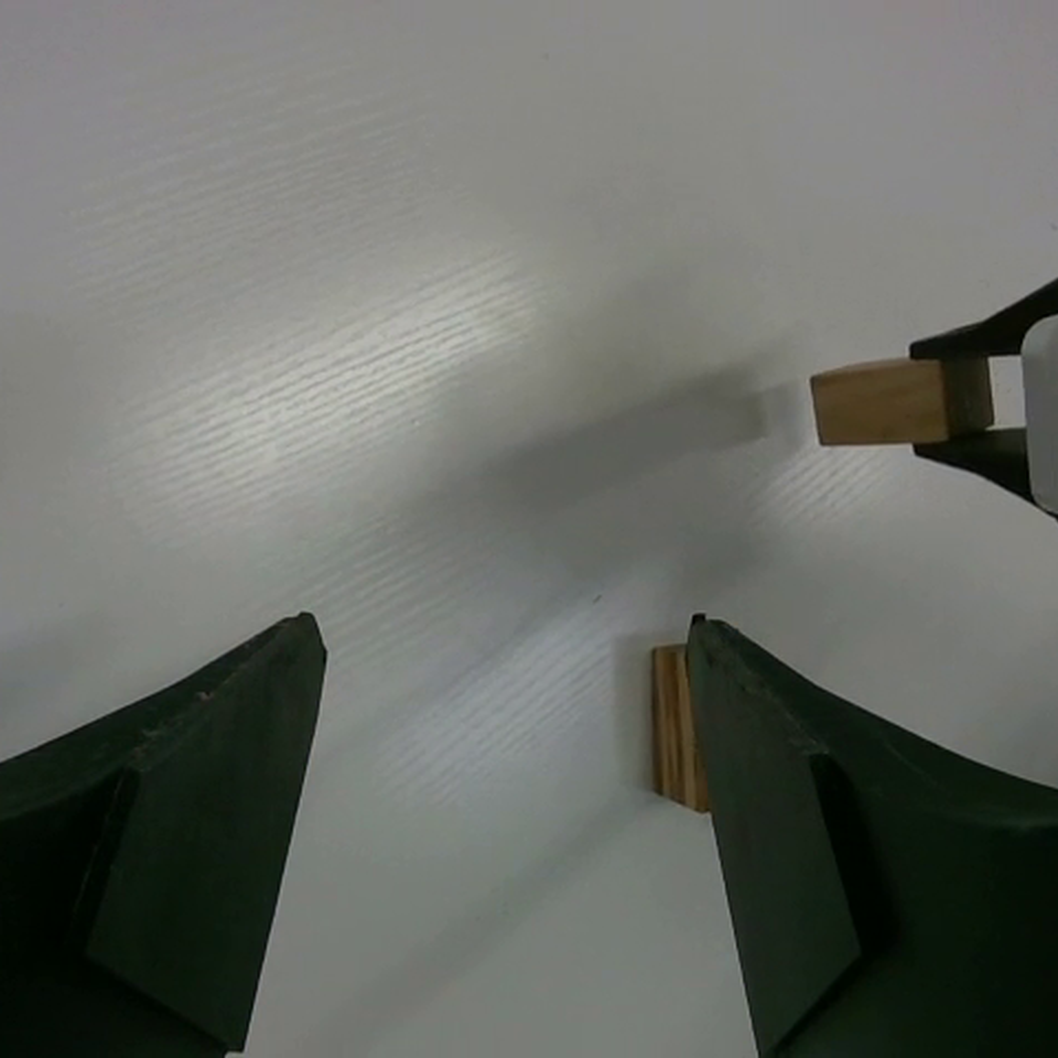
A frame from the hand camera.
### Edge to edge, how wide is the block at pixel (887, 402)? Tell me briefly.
About 3.1 centimetres across.

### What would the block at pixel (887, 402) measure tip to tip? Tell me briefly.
Looks like 6.4 centimetres.

